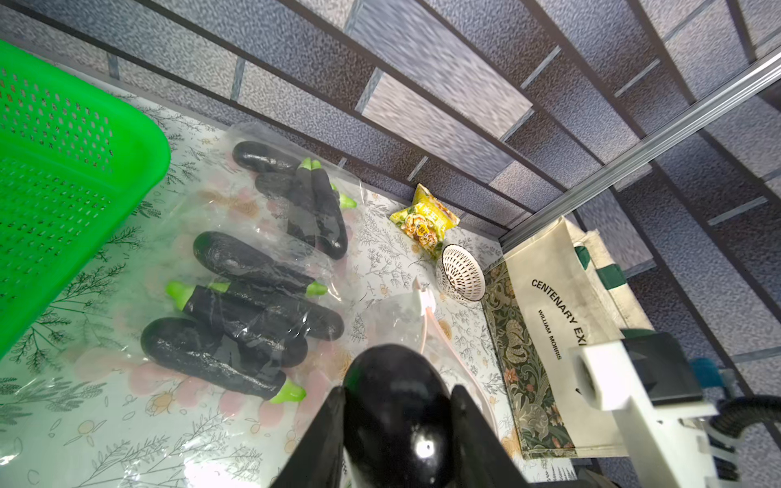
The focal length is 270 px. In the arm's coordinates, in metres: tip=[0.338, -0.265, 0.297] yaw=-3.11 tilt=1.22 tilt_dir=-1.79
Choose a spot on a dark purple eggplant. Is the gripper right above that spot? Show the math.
Dark purple eggplant: at (395, 401)
Going straight down, the gripper lands at: (394, 397)
Error right in the image ≈ -0.007 m
Error up in the image ≈ -0.004 m
Image right, in the arm's axes = (cos(yaw), sin(yaw)) = (cos(-3.11), sin(-3.11)) = (-1.000, -0.032)
Image up, in the arm's axes = (-sin(yaw), cos(yaw)) = (0.032, -1.000)
Move = error right · image right + error up · image up = -0.007 · (-1.000, -0.032) + (-0.004) · (0.032, -1.000) = (0.007, 0.004) m
New position = tip + move = (0.338, -0.265) + (0.007, 0.004) = (0.345, -0.261) m
Length of the move = √(0.007² + 0.004²) = 0.008 m
Lined up (within 0.02 m)? 0.008 < 0.02, so yes
